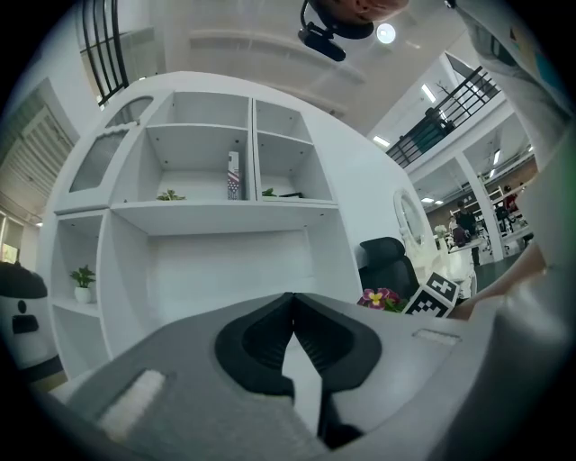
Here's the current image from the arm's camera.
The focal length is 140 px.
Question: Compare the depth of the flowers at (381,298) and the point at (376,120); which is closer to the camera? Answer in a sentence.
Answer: The flowers at (381,298) is nearer.

